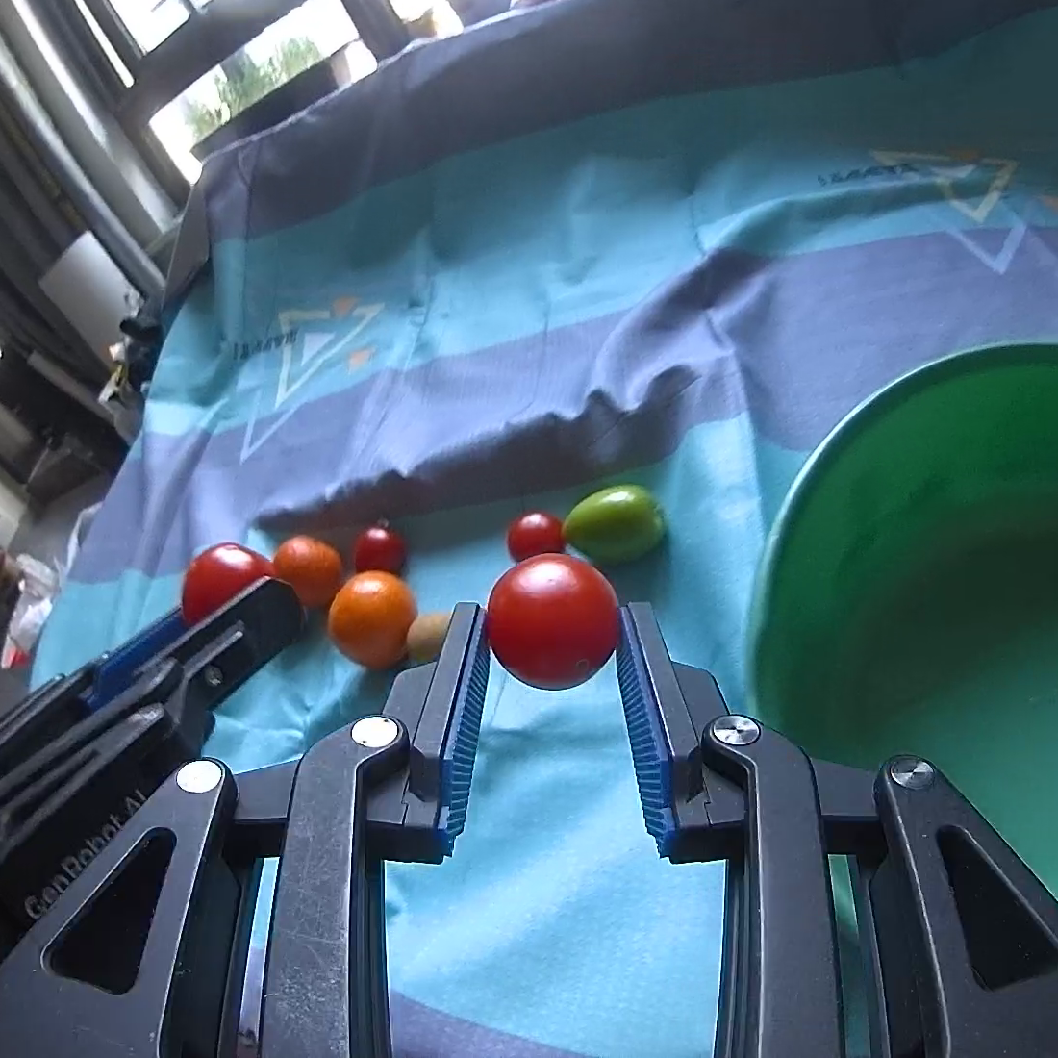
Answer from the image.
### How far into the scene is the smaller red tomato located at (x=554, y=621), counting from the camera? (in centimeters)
11.0

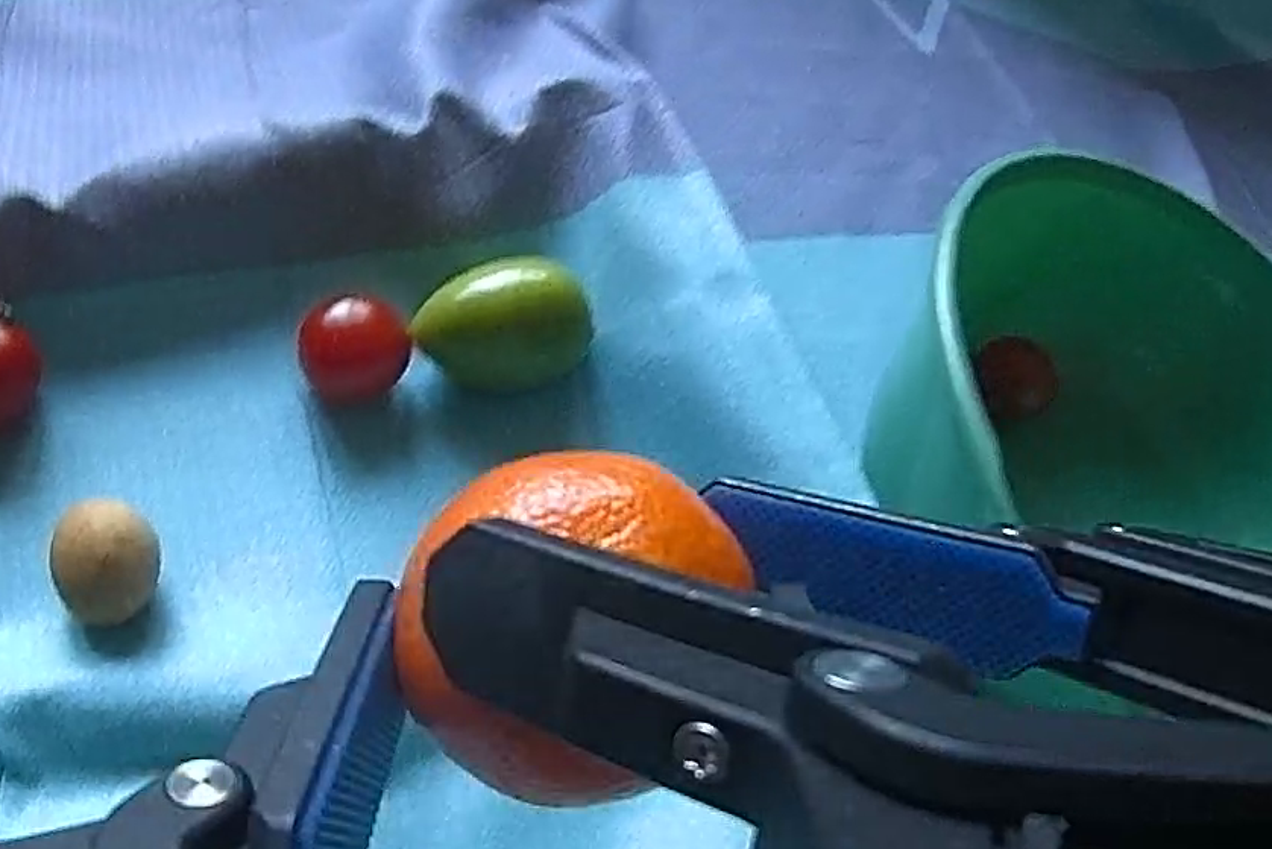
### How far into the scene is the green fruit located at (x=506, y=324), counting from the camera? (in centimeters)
22.8

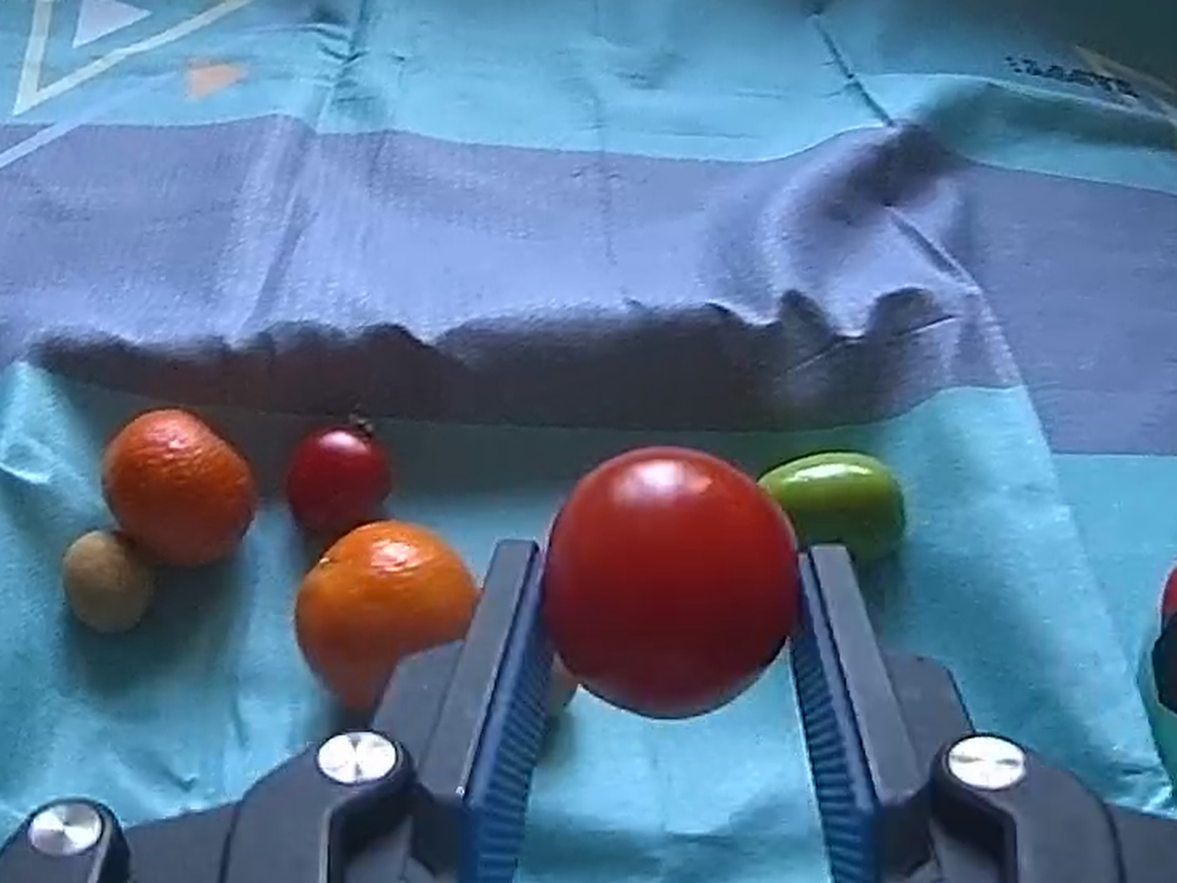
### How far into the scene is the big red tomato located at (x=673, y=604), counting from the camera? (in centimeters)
10.3

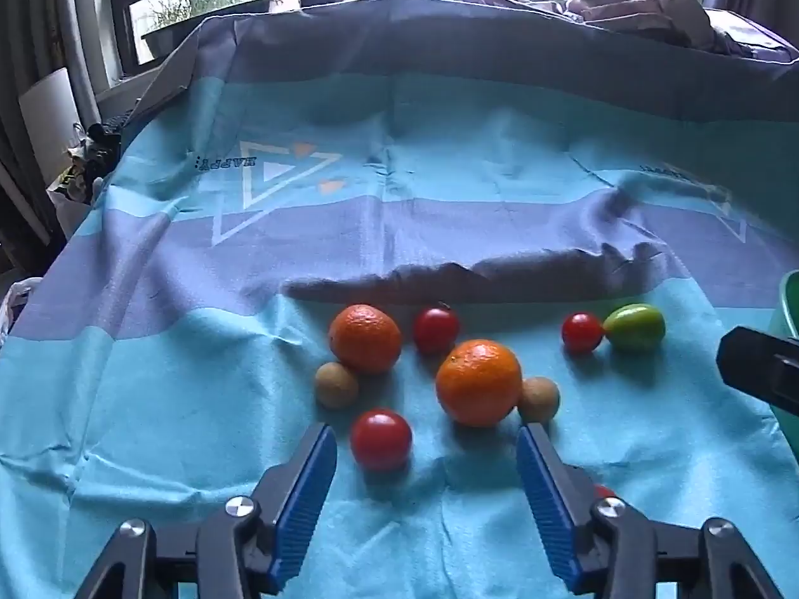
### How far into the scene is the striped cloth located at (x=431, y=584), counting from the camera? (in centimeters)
14.6

